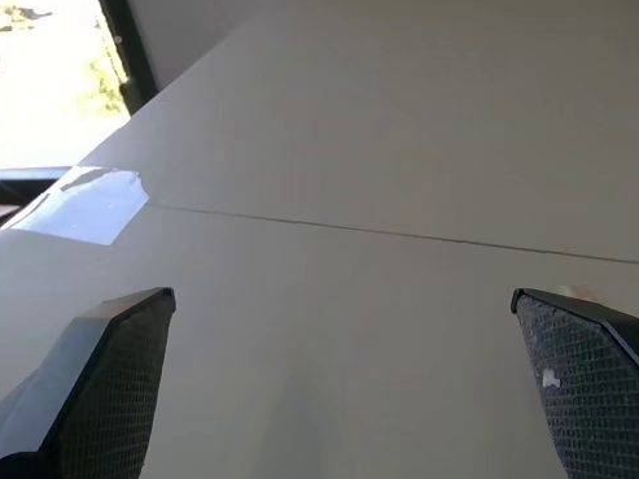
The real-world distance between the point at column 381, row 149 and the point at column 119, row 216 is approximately 146 millimeters.
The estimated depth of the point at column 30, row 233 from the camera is 265 millimeters.
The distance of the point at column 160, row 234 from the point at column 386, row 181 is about 117 millimeters.
